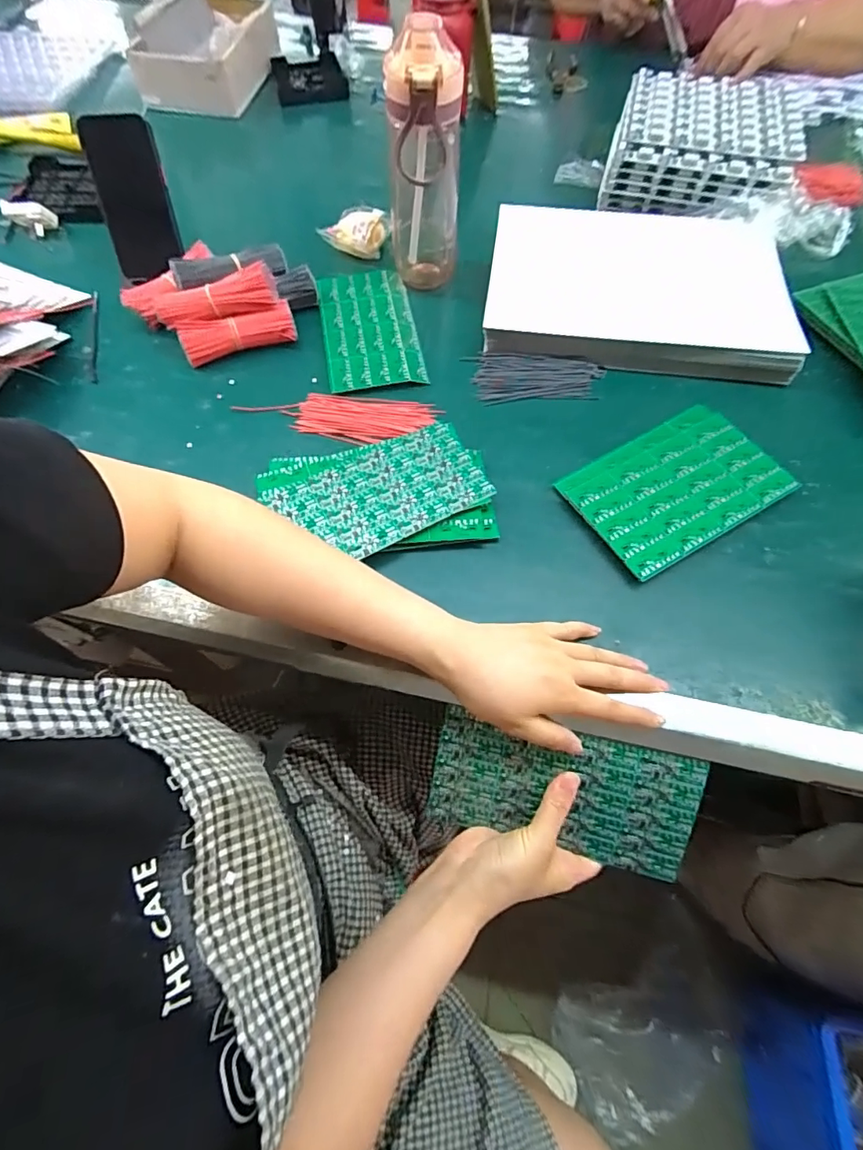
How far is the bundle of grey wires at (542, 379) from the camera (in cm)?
53.3
